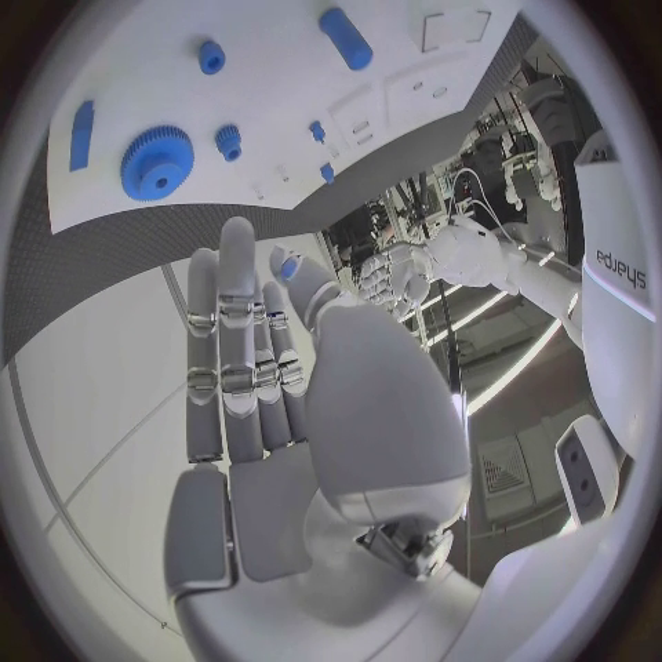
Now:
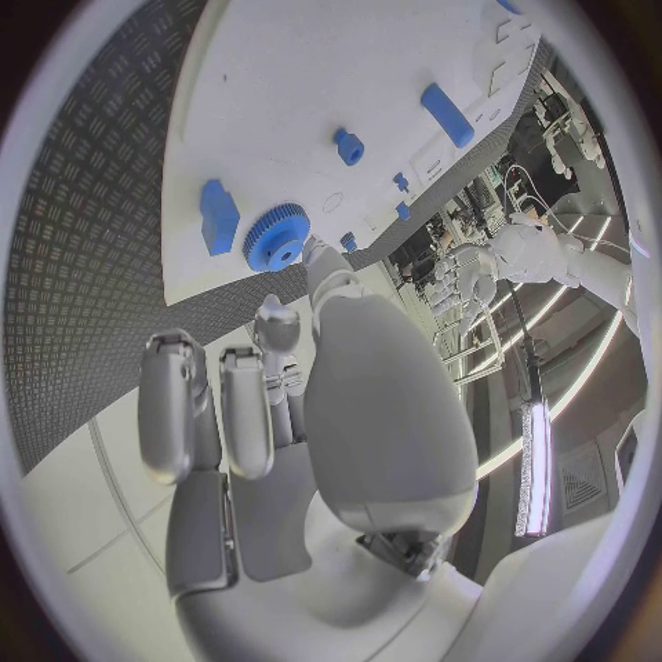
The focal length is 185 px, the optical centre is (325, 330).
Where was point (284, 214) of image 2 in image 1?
[161, 135]
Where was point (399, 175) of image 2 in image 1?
[316, 124]
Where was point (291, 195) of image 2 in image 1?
[172, 117]
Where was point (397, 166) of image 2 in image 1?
[313, 112]
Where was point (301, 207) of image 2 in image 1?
[183, 131]
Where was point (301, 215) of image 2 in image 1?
[181, 139]
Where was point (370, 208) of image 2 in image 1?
[282, 157]
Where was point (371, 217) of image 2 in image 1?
[286, 169]
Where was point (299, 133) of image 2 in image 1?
[170, 48]
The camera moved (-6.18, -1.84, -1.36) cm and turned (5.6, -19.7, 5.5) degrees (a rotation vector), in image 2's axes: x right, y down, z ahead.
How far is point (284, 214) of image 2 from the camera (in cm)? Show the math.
Match in image 1: (161, 135)
Lens distortion: too large to triangulate
Depth by eye ≈ 12.5 cm
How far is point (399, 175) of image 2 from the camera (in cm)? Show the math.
Match in image 1: (316, 124)
Lens distortion: too large to triangulate
Depth by eye ≈ 18.7 cm
